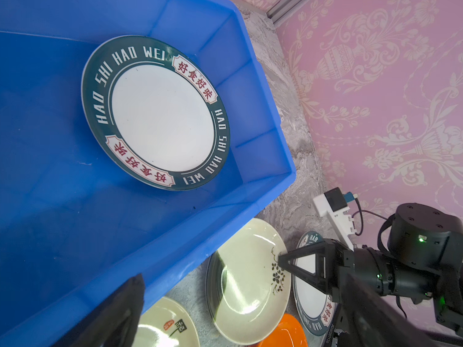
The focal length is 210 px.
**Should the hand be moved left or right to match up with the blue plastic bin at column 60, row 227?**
left

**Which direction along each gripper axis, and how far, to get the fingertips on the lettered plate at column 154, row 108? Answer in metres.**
0.105 m to the left, 0.037 m up and 0.193 m forward

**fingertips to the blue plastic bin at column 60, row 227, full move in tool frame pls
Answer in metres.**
0.153 m to the left, 0.032 m down and 0.075 m forward

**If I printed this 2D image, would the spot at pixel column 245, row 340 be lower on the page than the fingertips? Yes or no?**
yes

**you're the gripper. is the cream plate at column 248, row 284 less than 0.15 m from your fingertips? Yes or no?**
no

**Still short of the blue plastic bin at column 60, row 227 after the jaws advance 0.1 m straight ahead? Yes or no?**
no

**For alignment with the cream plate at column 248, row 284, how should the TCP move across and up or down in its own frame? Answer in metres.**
0.010 m to the right and 0.199 m down

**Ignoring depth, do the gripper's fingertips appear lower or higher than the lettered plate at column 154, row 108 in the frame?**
lower

